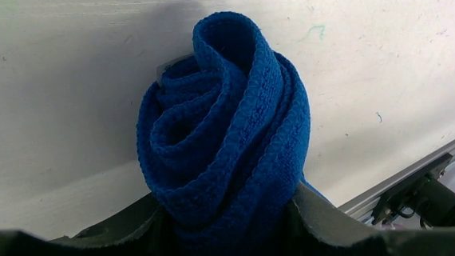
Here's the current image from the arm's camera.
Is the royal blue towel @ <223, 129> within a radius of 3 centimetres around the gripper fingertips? No
